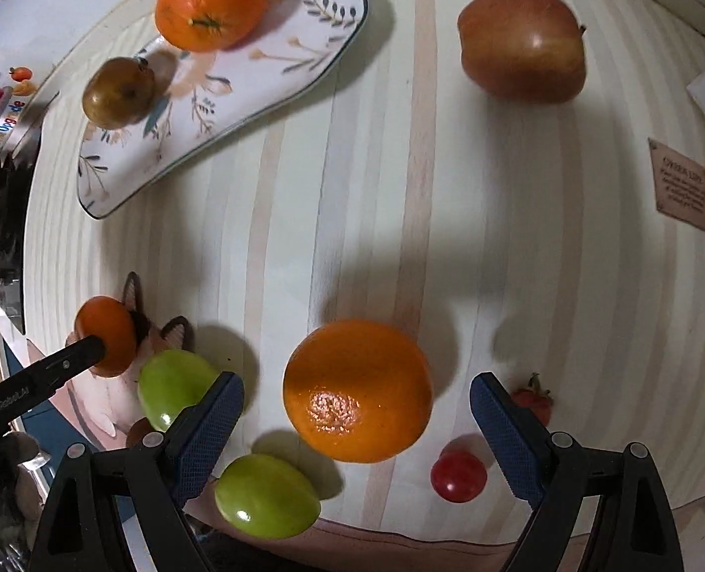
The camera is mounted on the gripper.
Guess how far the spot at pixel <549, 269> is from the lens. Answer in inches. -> 5.1 inches
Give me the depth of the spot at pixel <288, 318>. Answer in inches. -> 6.4 inches
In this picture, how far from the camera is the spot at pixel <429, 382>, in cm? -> 11.8 centimeters
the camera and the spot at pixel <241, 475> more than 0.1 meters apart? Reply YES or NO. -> YES
